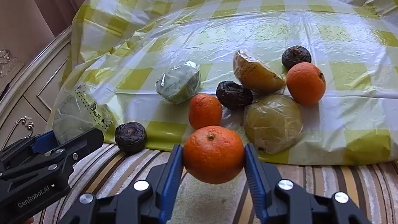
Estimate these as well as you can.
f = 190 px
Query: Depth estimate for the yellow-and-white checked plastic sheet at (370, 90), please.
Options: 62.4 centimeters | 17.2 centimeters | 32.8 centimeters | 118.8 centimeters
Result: 17.2 centimeters
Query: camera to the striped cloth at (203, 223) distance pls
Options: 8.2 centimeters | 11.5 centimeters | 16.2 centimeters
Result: 11.5 centimeters
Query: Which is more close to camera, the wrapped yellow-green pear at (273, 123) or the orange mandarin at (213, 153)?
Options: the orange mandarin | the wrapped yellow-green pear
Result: the orange mandarin
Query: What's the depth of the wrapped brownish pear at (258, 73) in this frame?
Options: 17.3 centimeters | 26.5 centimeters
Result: 17.3 centimeters
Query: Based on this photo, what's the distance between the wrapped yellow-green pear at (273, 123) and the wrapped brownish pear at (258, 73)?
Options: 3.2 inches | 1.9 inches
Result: 1.9 inches
